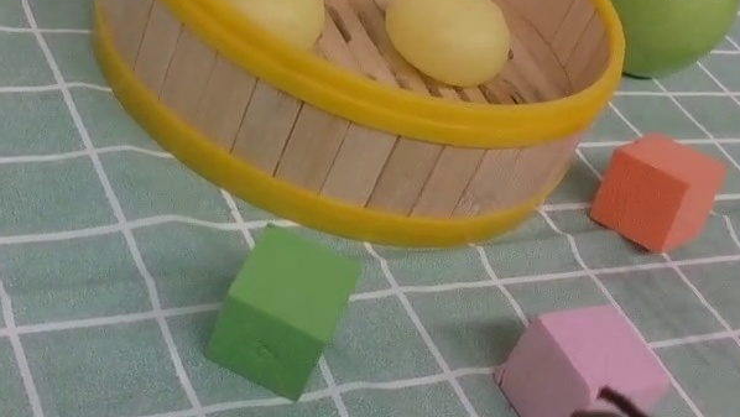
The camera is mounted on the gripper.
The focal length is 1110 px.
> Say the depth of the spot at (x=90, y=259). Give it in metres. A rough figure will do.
0.36 metres
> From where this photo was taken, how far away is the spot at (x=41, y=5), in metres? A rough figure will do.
0.45 metres
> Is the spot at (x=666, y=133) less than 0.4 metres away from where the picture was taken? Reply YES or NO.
NO
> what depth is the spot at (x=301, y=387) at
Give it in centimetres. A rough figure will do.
35 centimetres
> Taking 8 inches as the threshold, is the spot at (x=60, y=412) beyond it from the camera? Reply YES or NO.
YES
